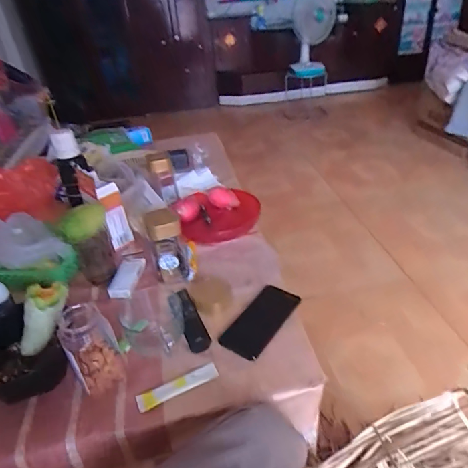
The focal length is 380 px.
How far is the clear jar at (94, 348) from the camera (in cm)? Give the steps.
Opposite edges: (70, 306), (111, 386)
Actual size parallel to the image plane: about 13.4 cm
Size in pixels = sqrt((111 - 70)^2 + (386 - 306)^2) = 90 px
Distance = focal length * actual size / size in pixels = 380 * 13.4 / 90 = 56.6 cm
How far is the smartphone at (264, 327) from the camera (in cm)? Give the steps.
Opposite edges: (283, 289), (234, 353)
Actual size parallel to the image plane: about 14.1 cm
Size in pixels = sqrt((283 - 234)^2 + (353 - 289)^2) = 81 px
Distance = focal length * actual size / size in pixels = 380 * 14.1 / 81 = 66.1 cm
